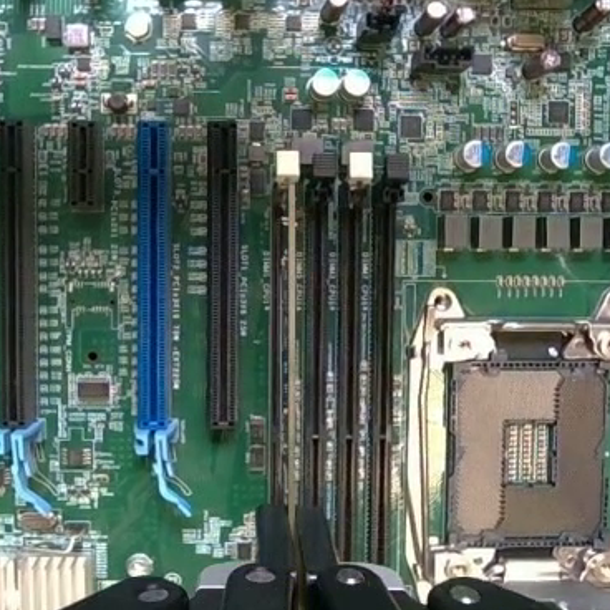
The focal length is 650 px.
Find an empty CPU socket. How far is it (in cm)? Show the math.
Location: (529, 446)
Opposite edges: (525, 546), (529, 362)
Span in the image = sqrt((529 - 525)^2 + (546 - 362)^2) = 184 px
Real span ≈ 5.8 cm
Distance from the camera = focal length * real span / span in the image = 650 * 5.8 / 184 = 20.5 cm
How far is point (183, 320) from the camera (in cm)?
20.2
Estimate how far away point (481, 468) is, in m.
0.20
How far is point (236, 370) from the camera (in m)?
0.20
